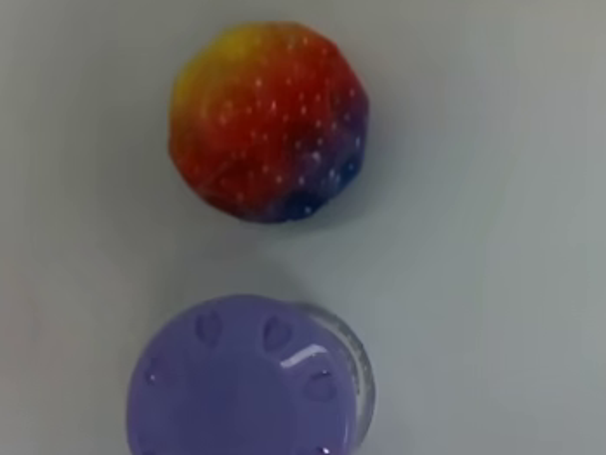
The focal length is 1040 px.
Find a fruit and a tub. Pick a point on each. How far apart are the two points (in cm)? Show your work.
Fruit: at (270, 122), depth: about 33.6 cm
Tub: at (242, 414), depth: about 34.3 cm
Gap in the image plane: about 9.5 cm
Depth gap = 34.3 - 33.6 = 0.7 cm
Distance = sqrt(gap in the image plane^2 + depth gap^2) = sqrt(9.5^2 + 0.7^2) = 9.5 cm
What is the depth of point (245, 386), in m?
0.343
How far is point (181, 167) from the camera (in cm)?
34.9
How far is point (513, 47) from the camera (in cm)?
38.4
